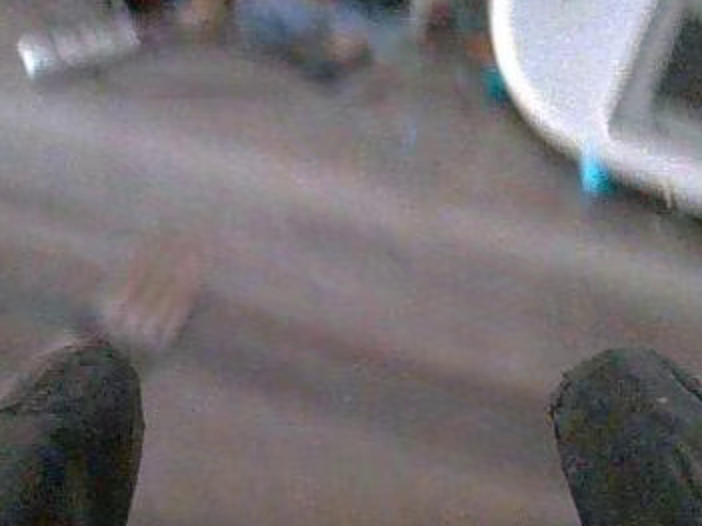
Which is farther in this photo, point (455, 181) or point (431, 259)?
point (455, 181)

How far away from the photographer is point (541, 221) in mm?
323

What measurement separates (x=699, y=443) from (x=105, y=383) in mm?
59

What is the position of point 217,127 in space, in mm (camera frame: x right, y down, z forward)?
(-54, -54, 326)

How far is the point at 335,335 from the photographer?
222 mm

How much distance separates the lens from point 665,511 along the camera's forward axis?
73 mm

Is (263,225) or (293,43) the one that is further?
(293,43)

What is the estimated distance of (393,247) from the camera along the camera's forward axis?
27.4 cm

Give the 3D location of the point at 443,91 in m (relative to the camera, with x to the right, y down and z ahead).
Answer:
(0.046, -0.087, 0.428)

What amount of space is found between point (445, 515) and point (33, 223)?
0.472 ft

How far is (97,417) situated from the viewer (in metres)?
0.078

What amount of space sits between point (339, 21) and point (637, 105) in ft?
0.578

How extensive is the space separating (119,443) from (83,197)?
0.182 metres

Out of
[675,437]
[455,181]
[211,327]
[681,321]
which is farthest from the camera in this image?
[455,181]

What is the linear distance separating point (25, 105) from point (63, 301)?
0.128 metres

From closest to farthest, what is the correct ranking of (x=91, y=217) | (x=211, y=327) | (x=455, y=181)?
(x=211, y=327)
(x=91, y=217)
(x=455, y=181)

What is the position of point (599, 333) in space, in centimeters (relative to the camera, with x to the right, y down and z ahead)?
(7.8, 2.2, 25.9)

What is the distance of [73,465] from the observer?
0.071 m

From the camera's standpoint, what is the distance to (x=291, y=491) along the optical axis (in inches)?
6.63

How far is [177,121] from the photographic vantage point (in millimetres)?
320

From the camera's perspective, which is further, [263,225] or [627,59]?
[627,59]

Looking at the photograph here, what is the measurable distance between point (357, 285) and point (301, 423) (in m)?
0.068

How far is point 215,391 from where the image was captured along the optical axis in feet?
0.622
